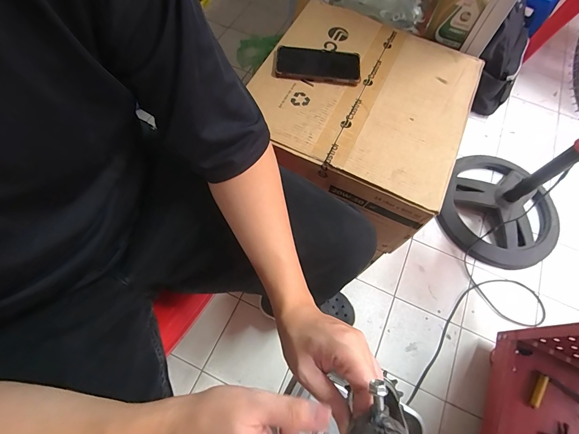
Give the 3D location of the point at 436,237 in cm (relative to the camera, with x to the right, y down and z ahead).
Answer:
(48.0, 6.6, 100.2)

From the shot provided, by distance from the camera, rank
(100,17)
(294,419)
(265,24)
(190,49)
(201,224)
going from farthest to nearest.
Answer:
(265,24)
(201,224)
(190,49)
(294,419)
(100,17)

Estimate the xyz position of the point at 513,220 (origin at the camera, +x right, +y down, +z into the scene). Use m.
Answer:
(0.684, 0.011, 0.940)

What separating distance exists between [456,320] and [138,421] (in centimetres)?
91.1

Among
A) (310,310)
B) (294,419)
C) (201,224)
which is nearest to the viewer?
(294,419)

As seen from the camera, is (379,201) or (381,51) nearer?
(379,201)

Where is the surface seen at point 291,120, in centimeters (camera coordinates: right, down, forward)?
(0.4, -17.5, 55.8)

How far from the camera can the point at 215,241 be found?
0.394 meters

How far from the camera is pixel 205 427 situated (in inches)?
8.63

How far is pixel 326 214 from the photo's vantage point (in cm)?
41.0

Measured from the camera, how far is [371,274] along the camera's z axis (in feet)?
3.033

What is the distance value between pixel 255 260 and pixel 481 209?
94.6 centimetres

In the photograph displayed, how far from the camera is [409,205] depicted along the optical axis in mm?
504

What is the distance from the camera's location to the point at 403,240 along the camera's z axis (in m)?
0.620

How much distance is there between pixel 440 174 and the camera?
526 millimetres

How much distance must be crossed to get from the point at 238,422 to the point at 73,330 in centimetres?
21.9

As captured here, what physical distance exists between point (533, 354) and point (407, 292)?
13.07 inches

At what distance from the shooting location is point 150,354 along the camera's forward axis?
0.375 meters

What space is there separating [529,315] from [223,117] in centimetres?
108.2

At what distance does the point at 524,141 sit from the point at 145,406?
1537mm

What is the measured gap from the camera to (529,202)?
1018 mm

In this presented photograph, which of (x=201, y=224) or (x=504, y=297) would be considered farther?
(x=504, y=297)
